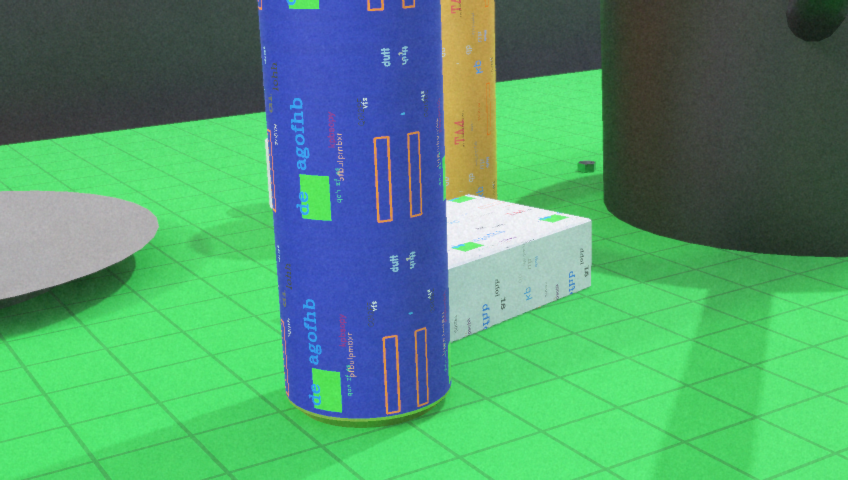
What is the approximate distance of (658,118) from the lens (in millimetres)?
526

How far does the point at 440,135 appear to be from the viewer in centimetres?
34.2

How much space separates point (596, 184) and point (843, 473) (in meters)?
0.341

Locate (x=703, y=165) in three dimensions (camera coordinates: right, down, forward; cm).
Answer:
(12.3, -3.3, 51.3)

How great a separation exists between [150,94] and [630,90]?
54.3cm

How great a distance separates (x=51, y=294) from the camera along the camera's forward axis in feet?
1.597

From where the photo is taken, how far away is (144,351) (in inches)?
16.53

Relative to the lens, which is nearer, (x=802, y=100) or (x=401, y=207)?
(x=401, y=207)

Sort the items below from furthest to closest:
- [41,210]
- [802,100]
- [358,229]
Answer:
[41,210], [802,100], [358,229]

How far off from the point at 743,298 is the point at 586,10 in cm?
78.2

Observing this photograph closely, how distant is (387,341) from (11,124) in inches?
26.35

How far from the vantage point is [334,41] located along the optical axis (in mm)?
316

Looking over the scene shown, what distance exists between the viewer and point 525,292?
44.2cm

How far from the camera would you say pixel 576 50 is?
1195 millimetres

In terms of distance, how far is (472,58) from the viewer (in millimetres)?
542

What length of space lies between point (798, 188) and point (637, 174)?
7.9 cm

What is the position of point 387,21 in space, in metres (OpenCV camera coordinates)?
(-0.010, -0.060, 0.317)

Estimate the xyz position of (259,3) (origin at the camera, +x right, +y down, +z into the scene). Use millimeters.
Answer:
(-47, -67, 331)

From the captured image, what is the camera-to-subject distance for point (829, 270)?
1.587ft

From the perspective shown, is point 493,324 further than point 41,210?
No

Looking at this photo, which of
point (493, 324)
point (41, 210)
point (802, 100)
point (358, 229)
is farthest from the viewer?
point (41, 210)

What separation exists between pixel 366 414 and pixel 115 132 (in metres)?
0.553

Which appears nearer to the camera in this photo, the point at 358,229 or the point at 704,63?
the point at 358,229
